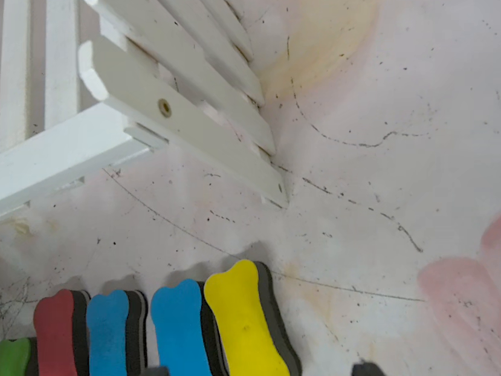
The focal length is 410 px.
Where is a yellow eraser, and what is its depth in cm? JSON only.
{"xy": [239, 290], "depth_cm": 24.0}
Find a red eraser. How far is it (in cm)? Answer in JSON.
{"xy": [61, 310], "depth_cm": 29.2}
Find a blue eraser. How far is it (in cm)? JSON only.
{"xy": [186, 338], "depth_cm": 24.6}
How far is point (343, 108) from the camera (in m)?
0.267
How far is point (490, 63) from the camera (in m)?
0.237
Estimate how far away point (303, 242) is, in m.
0.253
